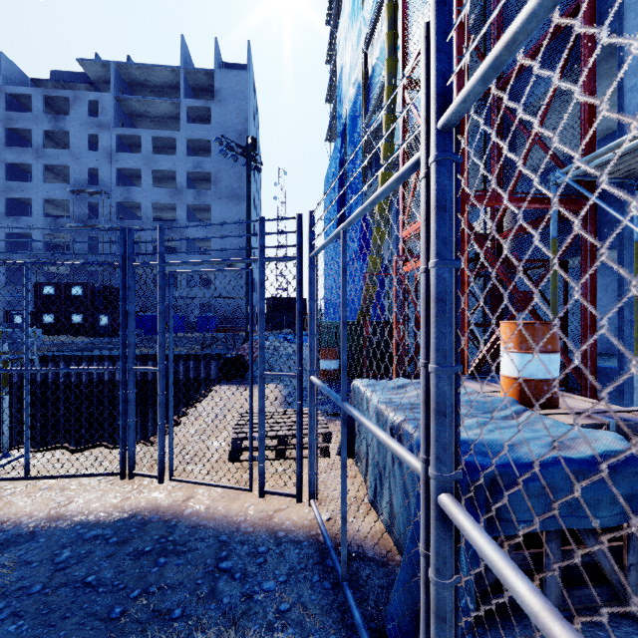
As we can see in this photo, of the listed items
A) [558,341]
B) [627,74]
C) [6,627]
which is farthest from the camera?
[627,74]

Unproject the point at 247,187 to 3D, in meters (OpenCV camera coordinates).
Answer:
(-3.79, -6.97, 16.95)

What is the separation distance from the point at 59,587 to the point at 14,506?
4.72 feet

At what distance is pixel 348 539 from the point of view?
251 cm

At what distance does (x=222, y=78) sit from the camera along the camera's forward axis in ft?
129

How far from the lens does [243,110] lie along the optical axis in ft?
130

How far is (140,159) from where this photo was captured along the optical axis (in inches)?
1505

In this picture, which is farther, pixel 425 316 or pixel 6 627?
pixel 6 627

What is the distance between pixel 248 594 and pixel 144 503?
1563 millimetres

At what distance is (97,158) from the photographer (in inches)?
1484

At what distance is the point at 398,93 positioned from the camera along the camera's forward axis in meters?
11.6

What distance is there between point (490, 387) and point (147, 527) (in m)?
4.24

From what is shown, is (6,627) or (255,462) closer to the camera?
(6,627)

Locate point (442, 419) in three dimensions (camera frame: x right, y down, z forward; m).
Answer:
(0.37, 0.30, 0.95)

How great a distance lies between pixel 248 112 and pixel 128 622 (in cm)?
4744

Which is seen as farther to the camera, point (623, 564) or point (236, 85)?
point (236, 85)

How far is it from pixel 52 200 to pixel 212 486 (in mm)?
50500

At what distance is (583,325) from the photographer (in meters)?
5.97

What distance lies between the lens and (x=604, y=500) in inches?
68.7

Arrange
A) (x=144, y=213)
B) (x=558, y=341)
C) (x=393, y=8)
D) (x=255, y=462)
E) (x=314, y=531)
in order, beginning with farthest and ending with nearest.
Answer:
(x=144, y=213) > (x=393, y=8) > (x=255, y=462) > (x=558, y=341) > (x=314, y=531)

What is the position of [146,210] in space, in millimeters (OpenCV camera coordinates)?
(-20756, -12980, 38281)

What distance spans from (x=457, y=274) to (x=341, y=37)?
30.0 meters

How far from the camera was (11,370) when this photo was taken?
11.0 ft
